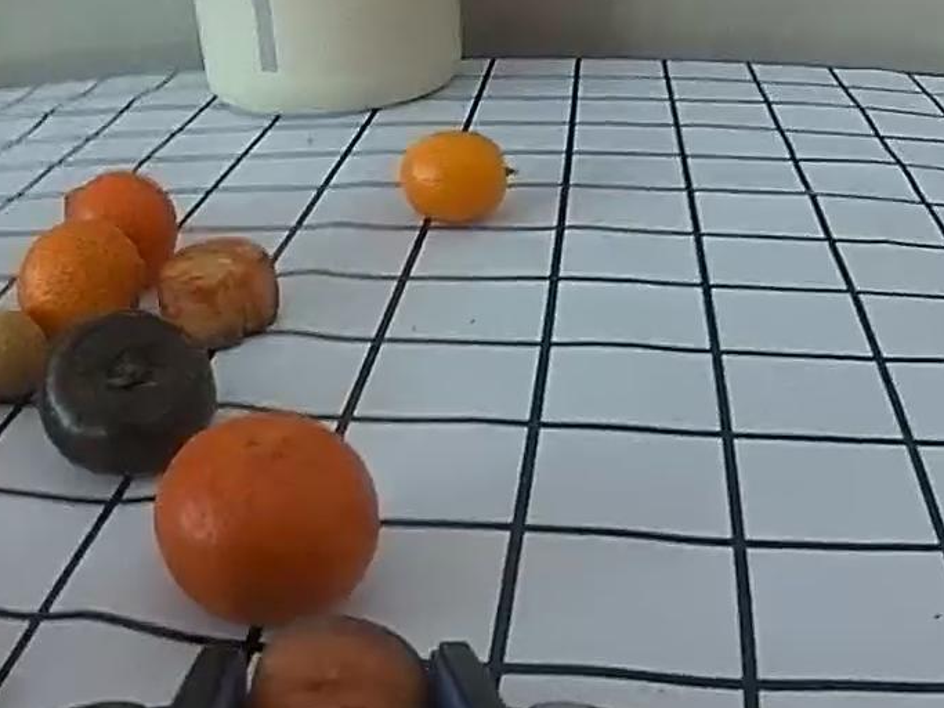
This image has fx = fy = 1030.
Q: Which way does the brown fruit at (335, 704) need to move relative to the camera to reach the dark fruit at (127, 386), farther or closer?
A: farther
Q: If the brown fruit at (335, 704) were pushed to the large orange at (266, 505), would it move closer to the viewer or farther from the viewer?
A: farther
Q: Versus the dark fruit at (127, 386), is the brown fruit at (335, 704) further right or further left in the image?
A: right
